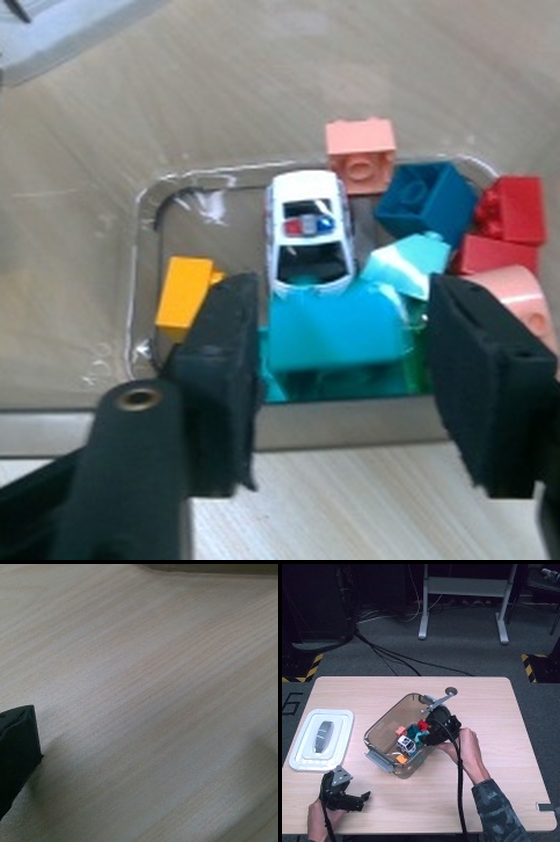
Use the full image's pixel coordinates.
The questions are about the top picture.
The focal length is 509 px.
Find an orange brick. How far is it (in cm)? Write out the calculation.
Location: (185, 292)
Endpoints: (157, 325), (202, 260)
Apparent span = √((202 − 157)² + (325 − 260)²) = 79 px
True span ≈ 3.4 cm
Depth = focal length × true span ÷ apparent span = 509 × 3.4 ÷ 79 = 21.9 cm
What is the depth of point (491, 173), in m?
0.269
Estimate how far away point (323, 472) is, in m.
0.225
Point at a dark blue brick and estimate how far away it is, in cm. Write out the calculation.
Location: (423, 201)
Endpoints: (386, 193), (473, 207)
Apparent span = √((473 − 386)² + (207 − 193)²) = 88 px
True span ≈ 4.2 cm
Depth = focal length × true span ÷ apparent span = 509 × 4.2 ÷ 88 = 24.3 cm
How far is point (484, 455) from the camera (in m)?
0.072
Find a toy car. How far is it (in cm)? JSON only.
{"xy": [311, 227], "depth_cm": 21.5}
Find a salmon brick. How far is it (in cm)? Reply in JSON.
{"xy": [360, 153], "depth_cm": 23.7}
